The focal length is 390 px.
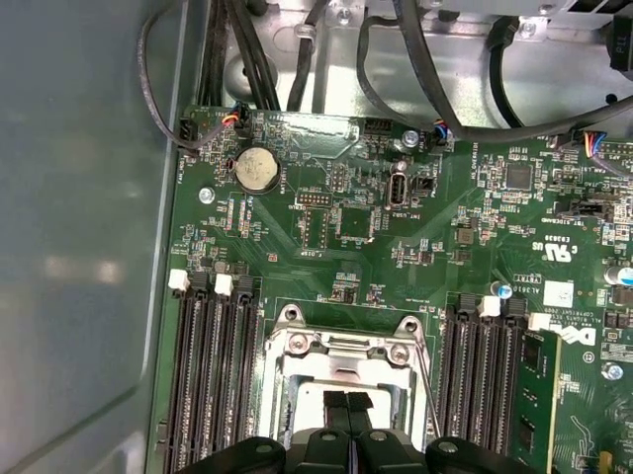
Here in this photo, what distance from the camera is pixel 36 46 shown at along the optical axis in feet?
0.337

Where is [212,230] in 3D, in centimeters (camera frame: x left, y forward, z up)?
(4.9, 18.8, 0.6)

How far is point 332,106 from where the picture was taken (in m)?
0.201

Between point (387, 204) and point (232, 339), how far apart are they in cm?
9.5

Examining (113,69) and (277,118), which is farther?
(277,118)

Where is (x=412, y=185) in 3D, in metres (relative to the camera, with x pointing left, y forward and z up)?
(-0.045, 0.181, 0.027)

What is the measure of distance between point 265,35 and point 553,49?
0.148 metres

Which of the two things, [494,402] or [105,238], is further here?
[494,402]

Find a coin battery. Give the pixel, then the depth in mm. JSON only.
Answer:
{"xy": [256, 168], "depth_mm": 181}

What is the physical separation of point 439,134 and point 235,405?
0.153m

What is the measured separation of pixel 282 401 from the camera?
7.12 inches

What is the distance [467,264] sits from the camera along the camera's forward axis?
0.596ft

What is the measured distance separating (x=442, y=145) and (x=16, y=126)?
0.152 meters

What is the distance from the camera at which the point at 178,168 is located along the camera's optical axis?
19.0cm

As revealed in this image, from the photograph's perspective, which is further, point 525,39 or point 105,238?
point 525,39

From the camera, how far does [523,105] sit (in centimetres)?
19.5

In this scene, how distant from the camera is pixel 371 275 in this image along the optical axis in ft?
0.602

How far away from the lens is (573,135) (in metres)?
0.170
